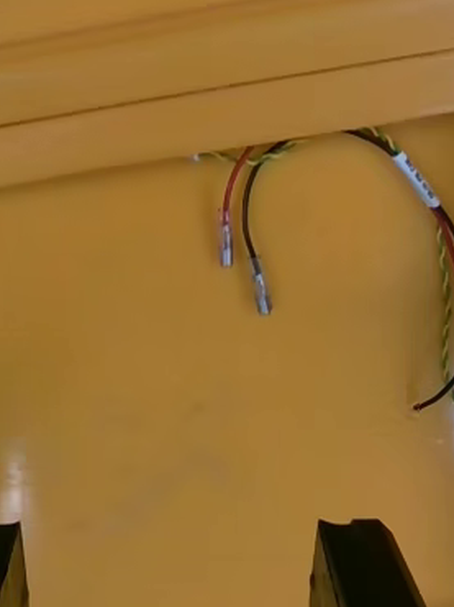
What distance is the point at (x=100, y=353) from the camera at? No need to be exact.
Approximately 0.25 meters.
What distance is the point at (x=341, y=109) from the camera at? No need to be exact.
Approximately 0.16 meters.
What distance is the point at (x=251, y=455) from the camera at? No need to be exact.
Approximately 0.28 meters.
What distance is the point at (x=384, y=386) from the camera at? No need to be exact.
Approximately 0.27 meters.
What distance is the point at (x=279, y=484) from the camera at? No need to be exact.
Approximately 0.28 meters.
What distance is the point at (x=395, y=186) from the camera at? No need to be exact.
Approximately 0.24 meters.
